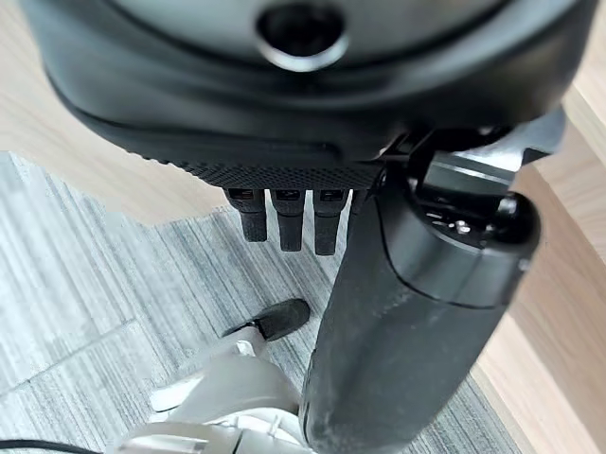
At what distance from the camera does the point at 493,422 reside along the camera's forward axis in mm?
577

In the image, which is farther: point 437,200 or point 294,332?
point 294,332

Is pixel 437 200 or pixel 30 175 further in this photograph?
pixel 30 175

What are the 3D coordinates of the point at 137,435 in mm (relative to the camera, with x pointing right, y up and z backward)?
(-94, -105, -153)

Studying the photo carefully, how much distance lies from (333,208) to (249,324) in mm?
488

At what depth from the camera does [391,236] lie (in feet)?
0.20

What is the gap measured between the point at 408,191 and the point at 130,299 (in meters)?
0.68

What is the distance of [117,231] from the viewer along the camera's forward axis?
61.4cm

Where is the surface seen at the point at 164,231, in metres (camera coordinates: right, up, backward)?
(-0.323, 0.016, -0.616)

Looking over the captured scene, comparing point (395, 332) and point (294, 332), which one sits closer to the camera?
point (395, 332)

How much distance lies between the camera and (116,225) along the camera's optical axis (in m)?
0.62

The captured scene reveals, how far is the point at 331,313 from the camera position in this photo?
89 mm

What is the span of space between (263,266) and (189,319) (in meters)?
0.18

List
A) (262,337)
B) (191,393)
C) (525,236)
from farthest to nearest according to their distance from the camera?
(262,337) > (191,393) > (525,236)

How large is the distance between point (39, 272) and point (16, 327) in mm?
117

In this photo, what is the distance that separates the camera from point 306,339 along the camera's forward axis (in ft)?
1.95

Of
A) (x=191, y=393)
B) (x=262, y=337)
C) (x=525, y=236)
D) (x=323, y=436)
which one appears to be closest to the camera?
(x=525, y=236)

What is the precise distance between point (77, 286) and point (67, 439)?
0.30 metres

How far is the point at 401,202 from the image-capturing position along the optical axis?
0.06 meters

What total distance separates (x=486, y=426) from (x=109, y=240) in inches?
34.19

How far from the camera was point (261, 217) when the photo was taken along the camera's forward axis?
0.17m

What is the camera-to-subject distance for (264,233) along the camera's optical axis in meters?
0.18

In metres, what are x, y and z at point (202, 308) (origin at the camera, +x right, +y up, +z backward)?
(-0.234, -0.146, -0.596)
